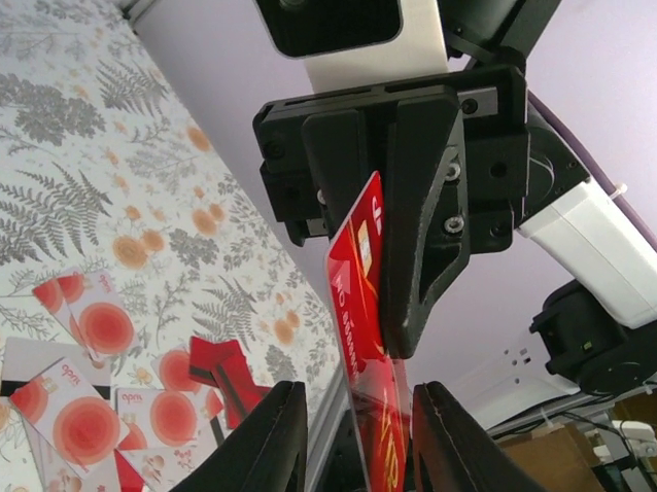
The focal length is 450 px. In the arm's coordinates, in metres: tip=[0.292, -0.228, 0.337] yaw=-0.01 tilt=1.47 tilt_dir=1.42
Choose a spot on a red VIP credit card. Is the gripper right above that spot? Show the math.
Red VIP credit card: at (377, 373)
Spot straight below the gripper: (361, 404)
Error right in the picture ≈ 0.000 m
Error up in the picture ≈ 0.007 m
Picture right, in the arm's axes = (cos(yaw), sin(yaw)) = (cos(-0.01), sin(-0.01)) = (1.000, -0.010)
Picture up, in the arm's axes = (-sin(yaw), cos(yaw)) = (0.010, 1.000)
Move = error right × picture right + error up × picture up = 0.000 × (1.000, -0.010) + 0.007 × (0.010, 1.000) = (0.000, 0.007) m
Target = tip + move = (0.292, -0.228) + (0.000, 0.007) = (0.292, -0.221) m
Length of the move = √(0.000² + 0.007²) = 0.007 m
Lined up (within 0.02 m)? 0.007 < 0.02, so yes
